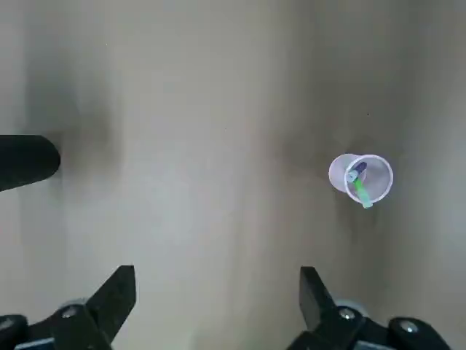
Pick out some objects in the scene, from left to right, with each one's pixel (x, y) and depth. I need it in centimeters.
- black cylinder: [24, 159], 46.8 cm
- blue marker: [353, 174], 53.9 cm
- green marker: [360, 190], 53.5 cm
- white plastic cup: [377, 179], 54.5 cm

